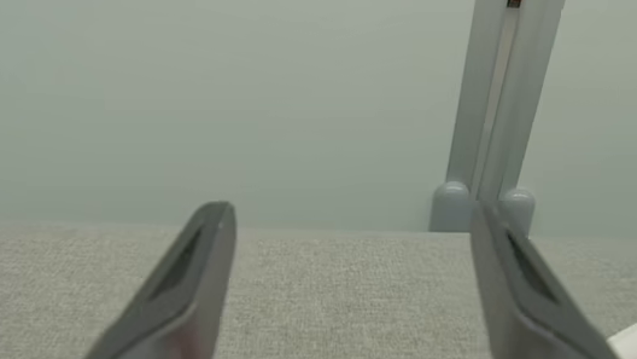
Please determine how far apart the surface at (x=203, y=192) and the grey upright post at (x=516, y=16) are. Around 362 millimeters
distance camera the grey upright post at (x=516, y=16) Around 550 millimeters
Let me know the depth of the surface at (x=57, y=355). Around 229 millimeters
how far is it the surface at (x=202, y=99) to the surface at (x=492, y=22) Around 290 millimeters
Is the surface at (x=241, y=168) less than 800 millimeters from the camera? Yep
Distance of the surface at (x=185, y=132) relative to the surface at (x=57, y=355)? Around 395 millimeters
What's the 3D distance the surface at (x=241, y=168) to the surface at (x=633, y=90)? Around 403 millimeters
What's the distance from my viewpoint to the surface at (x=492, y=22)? Around 553 millimeters
